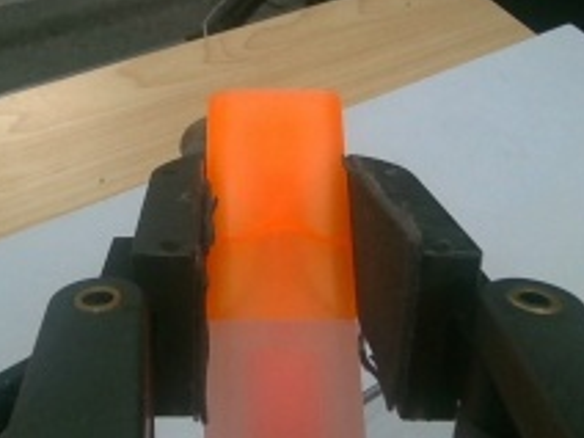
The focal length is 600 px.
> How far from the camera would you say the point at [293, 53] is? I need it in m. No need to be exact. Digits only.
0.37
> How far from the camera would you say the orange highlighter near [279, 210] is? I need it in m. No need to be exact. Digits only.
0.09
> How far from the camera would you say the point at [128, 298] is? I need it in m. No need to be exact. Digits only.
0.07
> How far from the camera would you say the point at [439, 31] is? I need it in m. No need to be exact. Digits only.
0.41
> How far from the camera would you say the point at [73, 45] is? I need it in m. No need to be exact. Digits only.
1.31
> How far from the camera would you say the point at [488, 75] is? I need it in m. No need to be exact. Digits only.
0.36
